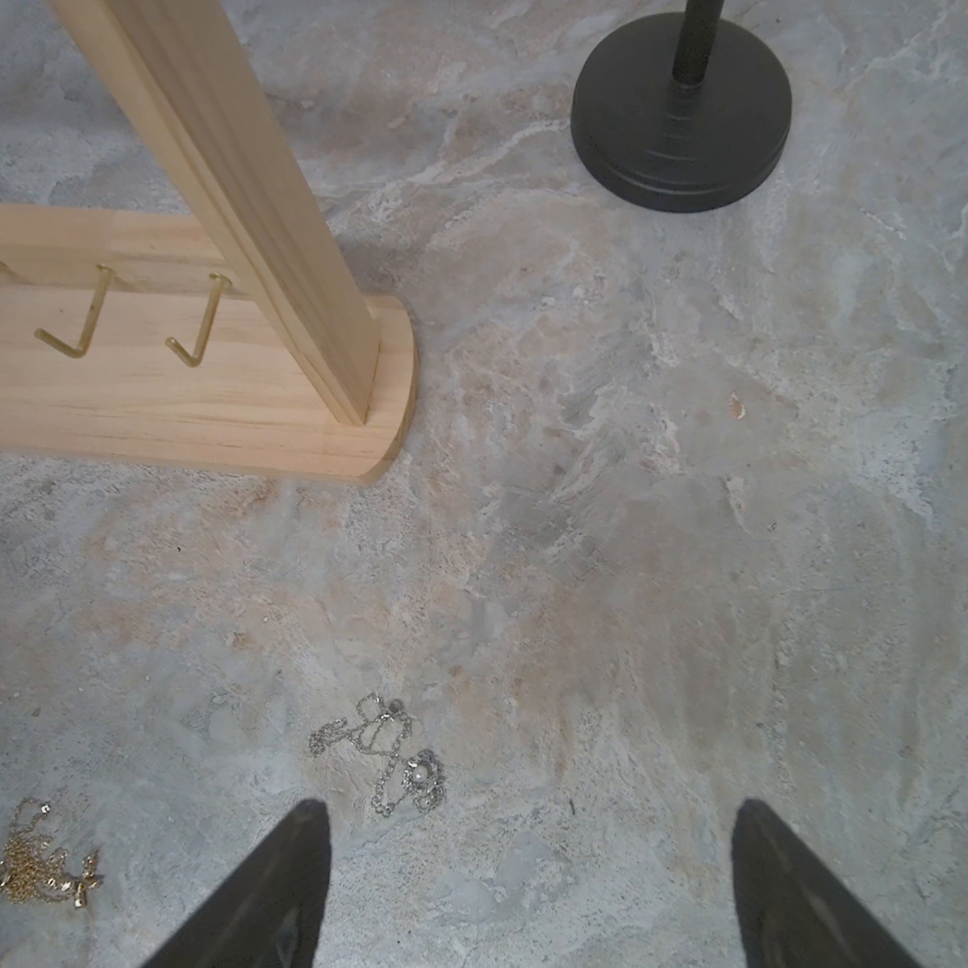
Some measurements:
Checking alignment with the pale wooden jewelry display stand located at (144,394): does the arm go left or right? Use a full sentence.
The side of the gripper that the pale wooden jewelry display stand located at (144,394) is on is the left.

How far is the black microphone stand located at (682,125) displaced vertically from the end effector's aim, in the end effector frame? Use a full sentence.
To line the gripper up with the black microphone stand located at (682,125) in its own frame, it must move 13.1 cm up.

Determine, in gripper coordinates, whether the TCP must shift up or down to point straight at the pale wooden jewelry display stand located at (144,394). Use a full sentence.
In the end effector's frame, pointing straight at the pale wooden jewelry display stand located at (144,394) requires the gripper to move up.

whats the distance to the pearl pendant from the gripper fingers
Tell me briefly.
Distance from the fingertips to the pearl pendant: 13.8 cm.

